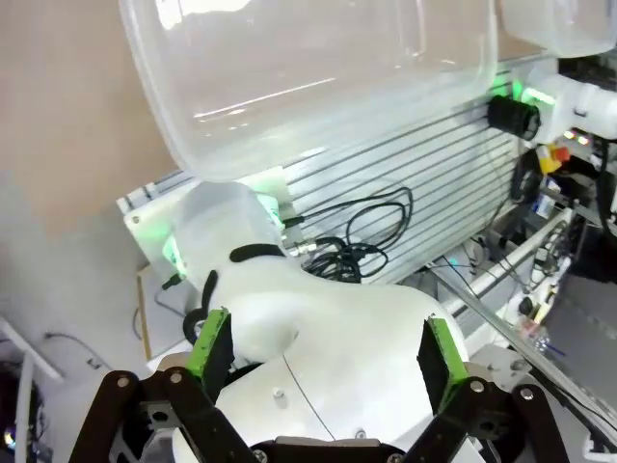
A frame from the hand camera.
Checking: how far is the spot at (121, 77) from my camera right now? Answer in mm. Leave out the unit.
255
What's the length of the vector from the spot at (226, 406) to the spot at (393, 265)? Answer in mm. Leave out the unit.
586
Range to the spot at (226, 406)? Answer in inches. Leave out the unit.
8.8
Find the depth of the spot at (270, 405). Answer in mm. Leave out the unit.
217
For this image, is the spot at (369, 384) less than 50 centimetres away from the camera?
yes
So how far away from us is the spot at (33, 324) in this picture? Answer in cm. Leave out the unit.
113.1
